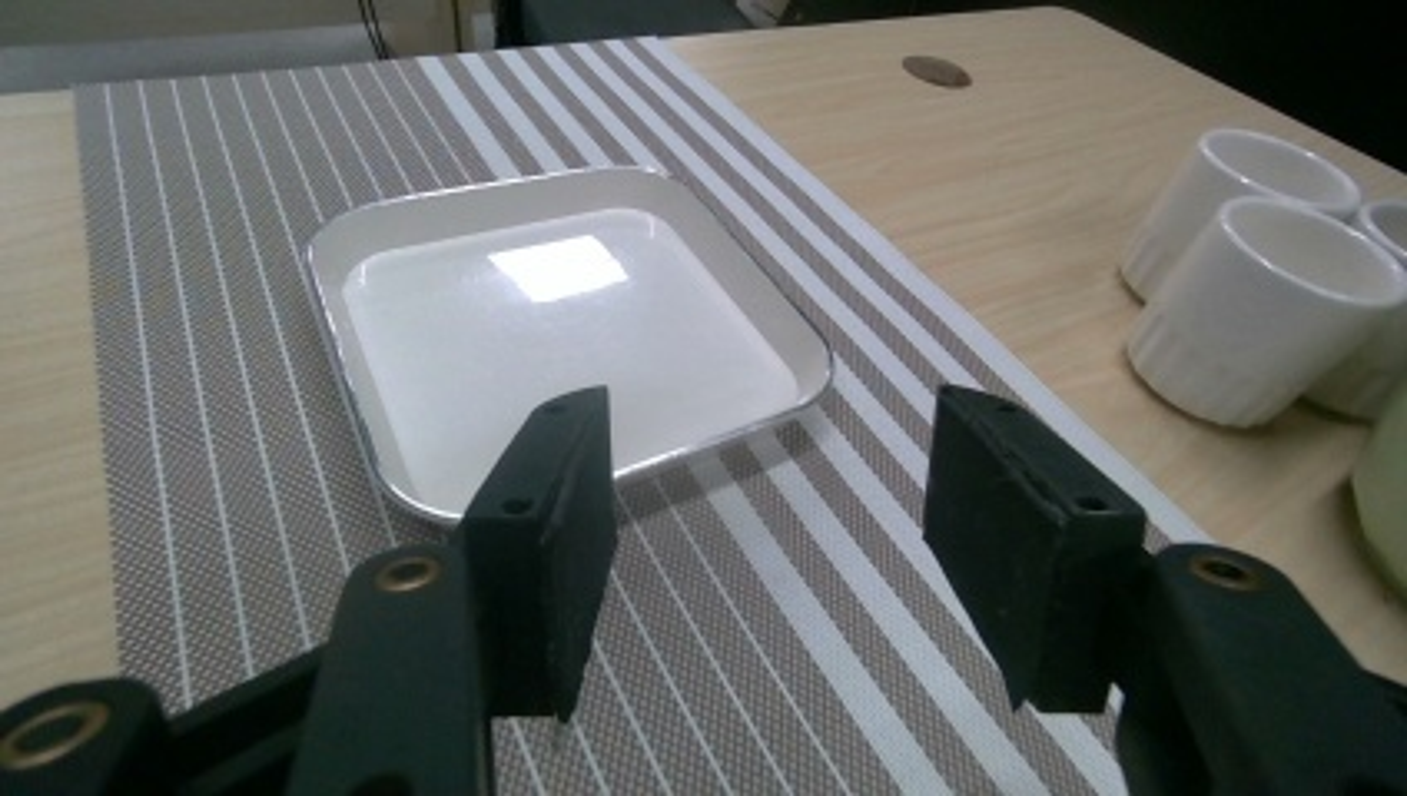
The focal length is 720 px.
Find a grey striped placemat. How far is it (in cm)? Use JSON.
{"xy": [794, 674], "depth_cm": 19.0}
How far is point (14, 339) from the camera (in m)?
0.23
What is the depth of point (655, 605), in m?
0.20
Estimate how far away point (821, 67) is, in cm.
46.5
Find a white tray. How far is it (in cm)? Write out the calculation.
Location: (519, 290)
Edge pixels: (346, 380), (761, 274)
Apparent size = sqrt((761 - 346)^2 + (380 - 274)^2) = 428 px
Actual size: about 15.2 cm
Distance from the camera = focal length * actual size / apparent size = 720 * 15.2 / 428 = 25.6 cm
